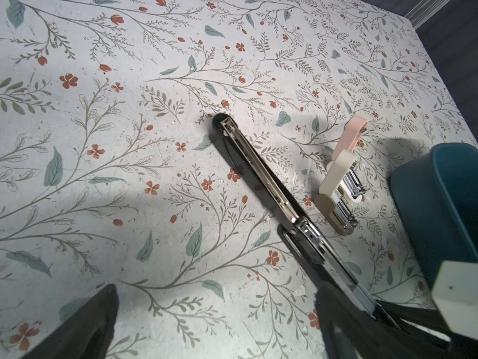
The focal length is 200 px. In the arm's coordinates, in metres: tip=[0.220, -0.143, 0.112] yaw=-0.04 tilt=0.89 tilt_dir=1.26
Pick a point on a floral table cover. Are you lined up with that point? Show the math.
Floral table cover: pixel (88, 191)
Spot straight below the gripper: (180, 282)
Offset right in the picture ~ -0.088 m
Offset up in the picture ~ 0.073 m
Picture right, in the arm's axes = (cos(yaw), sin(yaw)) = (cos(-0.04), sin(-0.04)) = (0.999, -0.040)
Picture up, in the arm's axes = (-sin(yaw), cos(yaw)) = (0.040, 0.999)
Move = offset right * picture right + offset up * picture up = -0.088 * (0.999, -0.040) + 0.073 * (0.040, 0.999) = (-0.085, 0.076) m
New position = tip + move = (0.220, -0.143) + (-0.085, 0.076) = (0.135, -0.067) m
Length of the move = sqrt((-0.085)**2 + 0.076**2) = 0.114 m
Lined up (within 0.02 m)? 0.114 >= 0.02, so no
